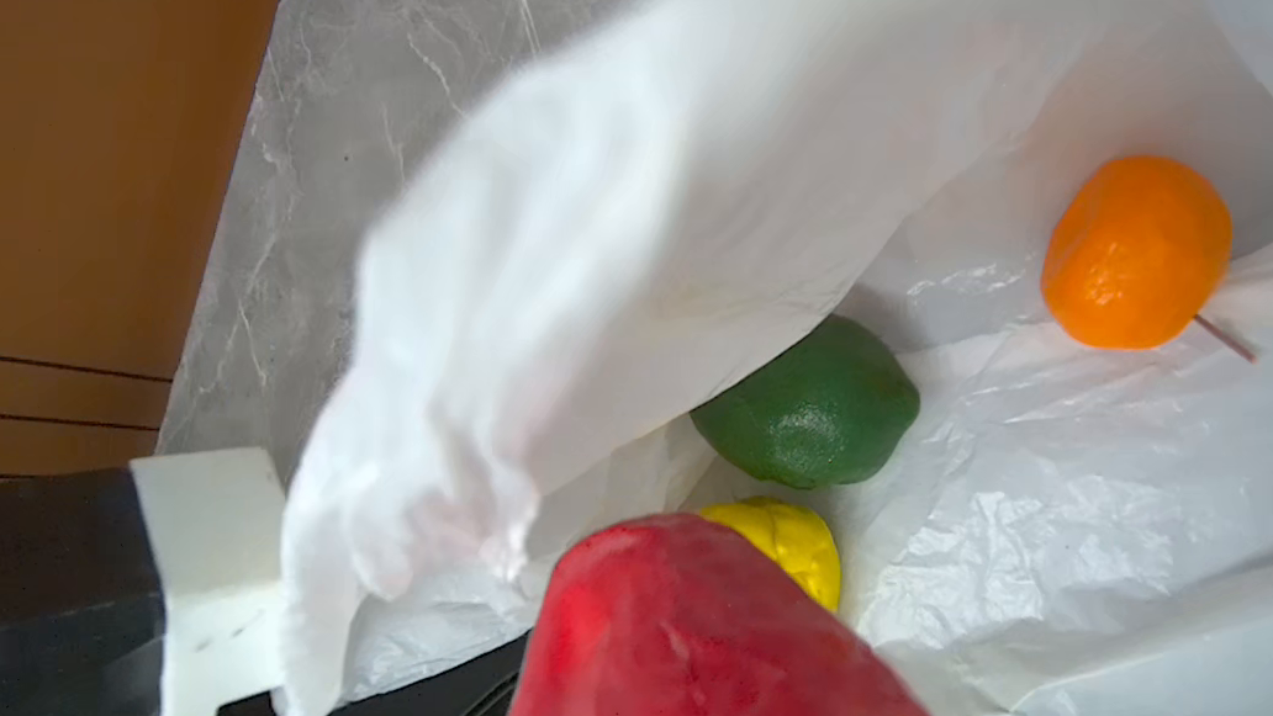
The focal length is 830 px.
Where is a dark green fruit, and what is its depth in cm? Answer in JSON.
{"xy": [806, 424], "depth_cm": 31.3}
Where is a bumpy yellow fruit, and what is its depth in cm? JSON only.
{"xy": [781, 521], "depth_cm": 33.2}
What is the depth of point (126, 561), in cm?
12.3
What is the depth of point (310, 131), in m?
0.53
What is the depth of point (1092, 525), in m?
0.30
